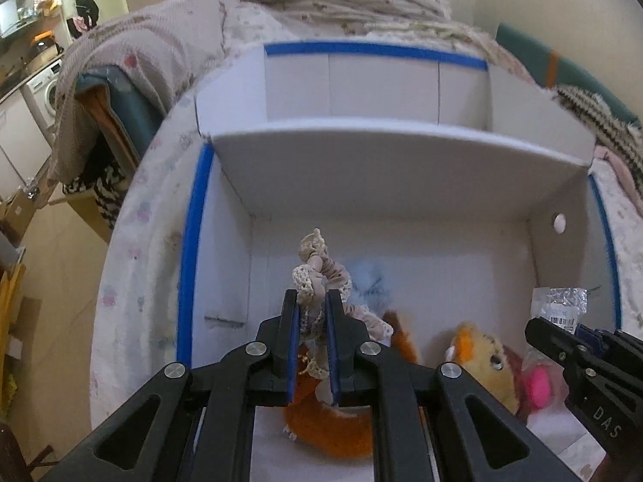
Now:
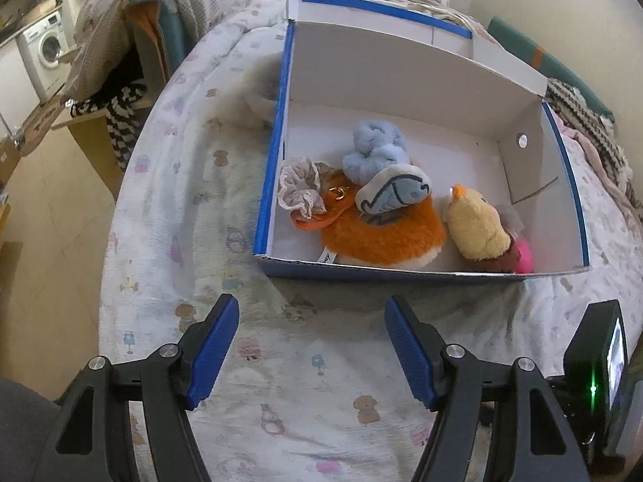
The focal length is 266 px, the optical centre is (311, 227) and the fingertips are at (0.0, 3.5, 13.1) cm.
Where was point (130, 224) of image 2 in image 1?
[105, 367]
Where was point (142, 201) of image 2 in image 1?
[112, 343]
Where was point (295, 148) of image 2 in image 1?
[261, 289]
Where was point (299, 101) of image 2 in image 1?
[263, 215]
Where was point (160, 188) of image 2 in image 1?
[125, 331]
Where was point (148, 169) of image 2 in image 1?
[115, 303]
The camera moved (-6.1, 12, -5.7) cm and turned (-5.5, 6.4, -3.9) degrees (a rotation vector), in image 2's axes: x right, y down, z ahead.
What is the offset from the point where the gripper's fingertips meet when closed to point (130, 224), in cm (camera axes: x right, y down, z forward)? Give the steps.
In image 1: (105, 367)
Lens distortion: too large to triangulate
Estimated depth ~ 23.3 cm
Right of the camera ~ -19.0 cm
Down from the camera ~ -0.4 cm
Offset = (right, down, depth) - fingertips = (-19.0, -0.4, 23.3) - (0.0, 3.5, 13.1) = (-19.0, -3.9, 10.2) cm
Is that point where the fingertips would close? no
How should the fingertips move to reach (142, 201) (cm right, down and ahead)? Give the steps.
In image 1: (112, 343)
Lens distortion: too large to triangulate
Estimated depth ~ 24.9 cm
Right of the camera ~ -18.7 cm
Down from the camera ~ -2.9 cm
Offset = (right, down, depth) - fingertips = (-18.7, -2.9, 24.9) - (0.0, 3.5, 13.1) = (-18.7, -6.4, 11.8) cm
Is that point where the fingertips would close? no
